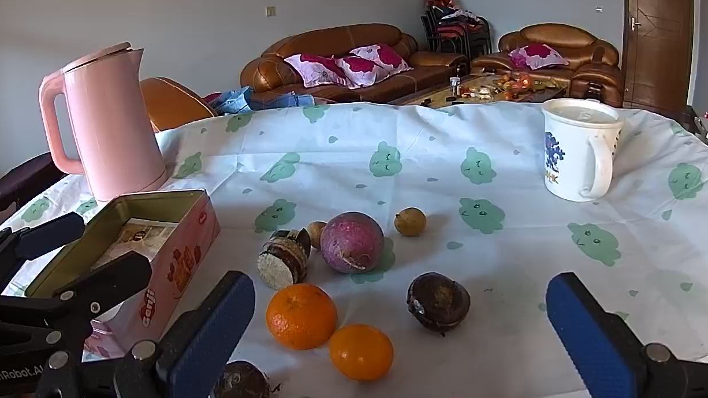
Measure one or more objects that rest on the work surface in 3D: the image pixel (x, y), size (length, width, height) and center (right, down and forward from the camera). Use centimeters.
orange fruit: [361, 352]; [3.7, 2.8, 2.9]; [0.3, 9.7, 20.0] cm
dark brown water chestnut: [440, 303]; [3.8, 3.4, 2.7]; [5.5, 7.4, 22.7] cm

